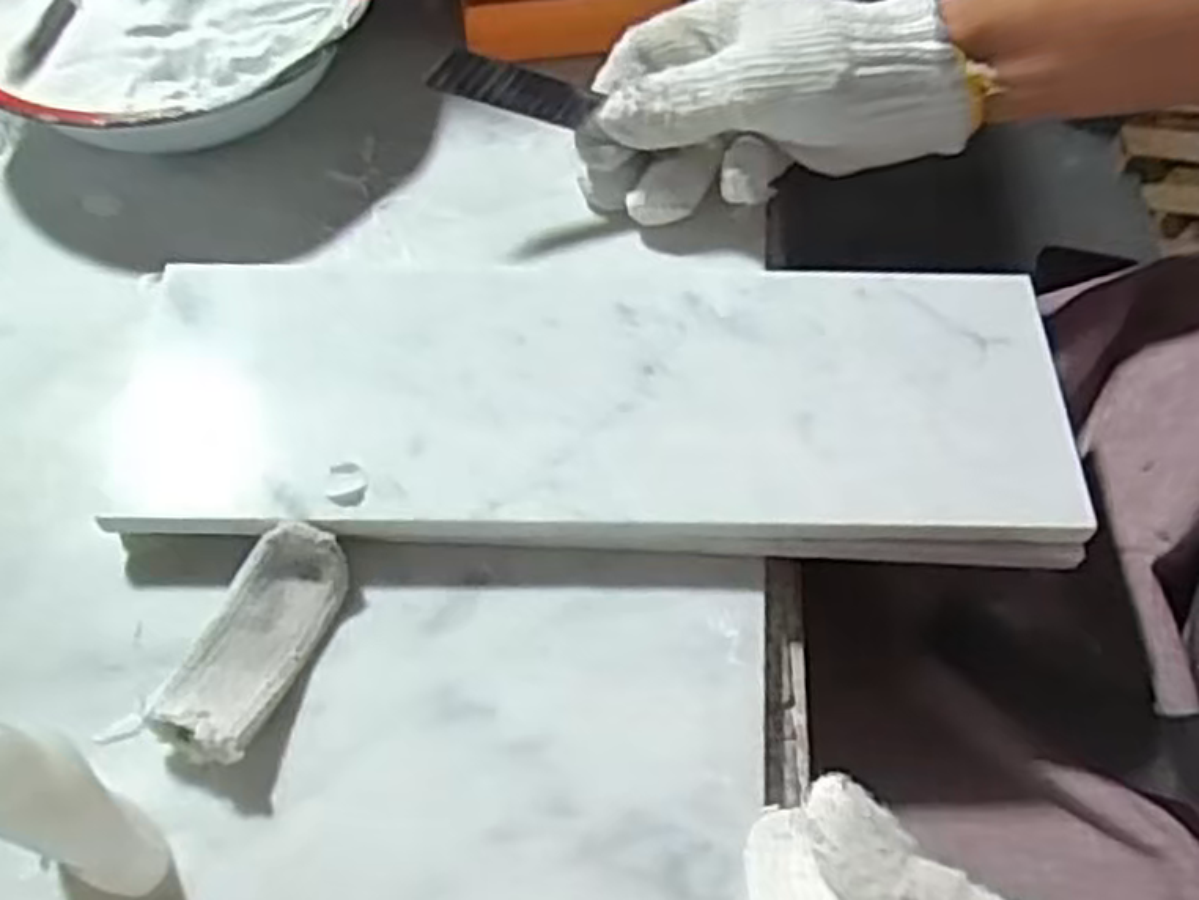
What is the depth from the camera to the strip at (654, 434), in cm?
36.6
